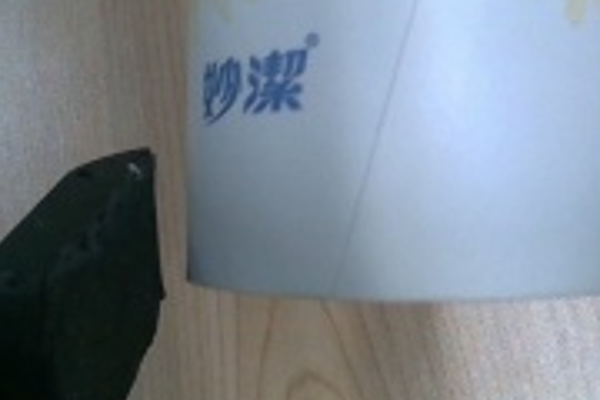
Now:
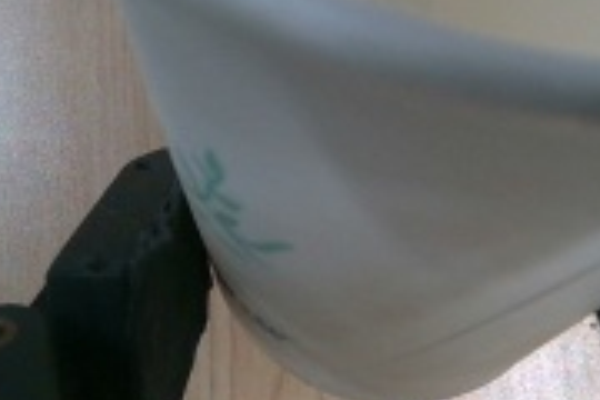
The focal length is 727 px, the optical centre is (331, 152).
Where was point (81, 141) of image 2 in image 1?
[88, 68]
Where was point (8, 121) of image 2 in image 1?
[21, 54]
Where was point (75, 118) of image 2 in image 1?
[81, 48]
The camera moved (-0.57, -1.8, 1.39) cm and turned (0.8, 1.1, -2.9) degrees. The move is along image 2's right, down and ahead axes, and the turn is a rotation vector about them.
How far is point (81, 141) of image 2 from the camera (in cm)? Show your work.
In image 1: (88, 68)
Lens distortion: small
Corrected for the turn = (88, 68) rotated by (-0.8, -1.1, 2.9) degrees = (77, 65)
Disparity in y = 65 - 141 = -76 px
Pixels from centre = 65 - 152 = -87 px
Depth = (focal length * move down - pixels from centre * move ahead) / disparity = (727 * (-1.8) - (-87) * 1.39) / (-76) = (-1308.6 - (-120.93)) / (-76) = -1187.67 / (-76) = 15.6 cm
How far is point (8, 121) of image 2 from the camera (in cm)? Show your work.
In image 1: (21, 54)
Lens distortion: small
Corrected for the turn = (21, 54) rotated by (-0.8, -1.1, 2.9) degrees = (10, 48)
Disparity in y = 48 - 121 = -73 px
Pixels from centre = 48 - 152 = -104 px
Depth = (focal length * move down - pixels from centre * move ahead) / disparity = (727 * (-1.8) - (-104) * 1.39) / (-73) = (-1308.6 - (-144.56)) / (-73) = -1164.04 / (-73) = 15.9 cm
